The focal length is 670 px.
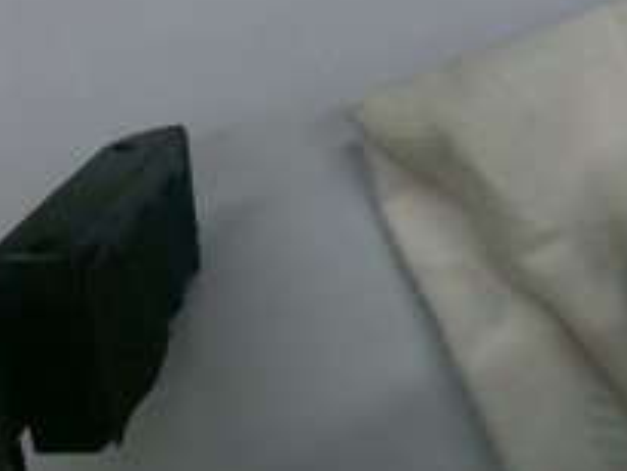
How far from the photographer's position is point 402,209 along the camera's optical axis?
0.355ft

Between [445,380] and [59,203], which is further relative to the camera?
[445,380]

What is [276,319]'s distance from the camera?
10.3 centimetres

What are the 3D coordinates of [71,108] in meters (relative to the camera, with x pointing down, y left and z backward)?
(-0.022, 0.041, -0.117)

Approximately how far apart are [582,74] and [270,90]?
5.5 cm

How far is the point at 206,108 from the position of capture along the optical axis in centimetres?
11.7

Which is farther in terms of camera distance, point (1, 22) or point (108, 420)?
point (1, 22)

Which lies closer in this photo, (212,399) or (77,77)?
(212,399)

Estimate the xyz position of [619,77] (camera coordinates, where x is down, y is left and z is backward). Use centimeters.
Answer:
(-2.8, -5.4, -11.1)

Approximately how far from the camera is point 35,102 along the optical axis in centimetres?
11.8

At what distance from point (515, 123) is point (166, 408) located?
71 millimetres

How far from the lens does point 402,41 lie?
12.0 cm

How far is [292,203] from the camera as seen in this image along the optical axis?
0.360 ft

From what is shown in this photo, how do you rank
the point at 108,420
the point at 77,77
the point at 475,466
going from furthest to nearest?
the point at 77,77 → the point at 475,466 → the point at 108,420

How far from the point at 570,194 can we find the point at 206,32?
0.233 ft

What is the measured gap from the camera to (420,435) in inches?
3.78

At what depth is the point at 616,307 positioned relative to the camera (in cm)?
9.6

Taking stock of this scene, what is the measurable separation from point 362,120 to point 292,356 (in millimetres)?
41

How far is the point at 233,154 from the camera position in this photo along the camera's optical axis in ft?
0.371

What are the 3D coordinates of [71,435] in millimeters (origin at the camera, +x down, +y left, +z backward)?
(20, 24, -71)

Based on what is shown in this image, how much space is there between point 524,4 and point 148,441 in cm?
10.0

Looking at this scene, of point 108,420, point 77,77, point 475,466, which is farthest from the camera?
point 77,77
